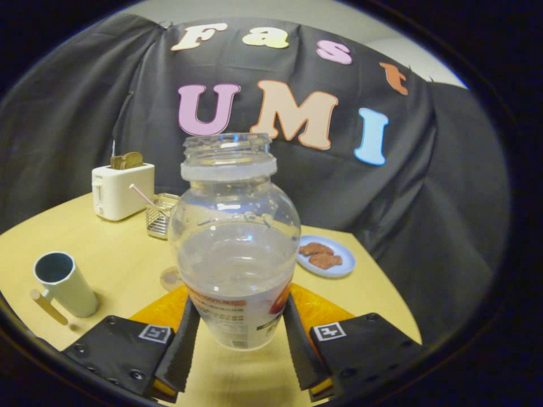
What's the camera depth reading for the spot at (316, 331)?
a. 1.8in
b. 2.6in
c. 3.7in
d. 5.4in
b
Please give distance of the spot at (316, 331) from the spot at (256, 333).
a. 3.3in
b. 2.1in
b
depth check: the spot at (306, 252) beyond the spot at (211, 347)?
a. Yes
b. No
a
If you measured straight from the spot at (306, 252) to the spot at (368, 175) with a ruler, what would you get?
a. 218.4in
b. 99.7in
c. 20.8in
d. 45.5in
c
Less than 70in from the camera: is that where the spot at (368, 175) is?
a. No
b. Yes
b
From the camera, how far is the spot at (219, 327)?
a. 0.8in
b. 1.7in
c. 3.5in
c
